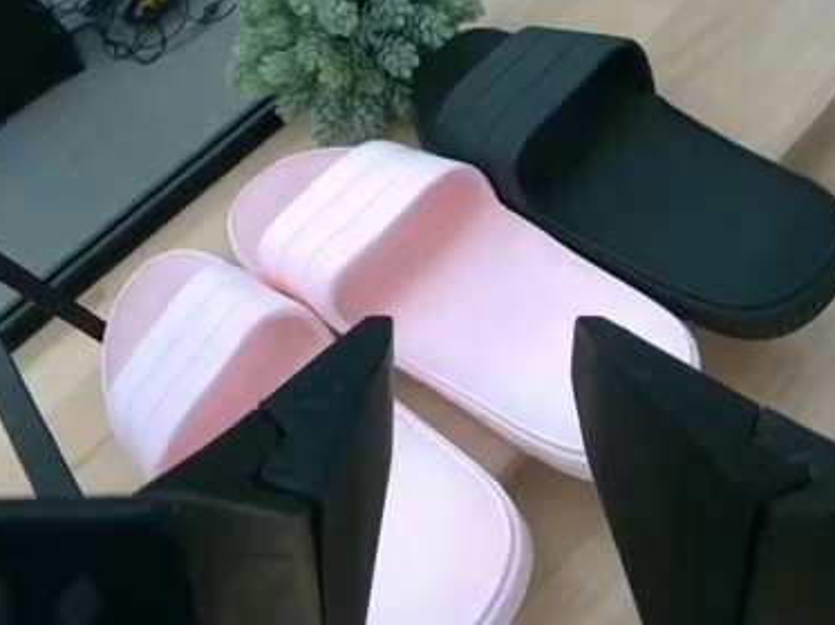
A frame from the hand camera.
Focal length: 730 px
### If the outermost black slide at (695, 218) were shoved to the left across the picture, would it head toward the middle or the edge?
the middle

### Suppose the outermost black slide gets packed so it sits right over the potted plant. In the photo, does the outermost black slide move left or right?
left

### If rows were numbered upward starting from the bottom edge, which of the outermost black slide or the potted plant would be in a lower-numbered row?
the outermost black slide

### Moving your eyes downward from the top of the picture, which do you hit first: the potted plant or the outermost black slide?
the potted plant

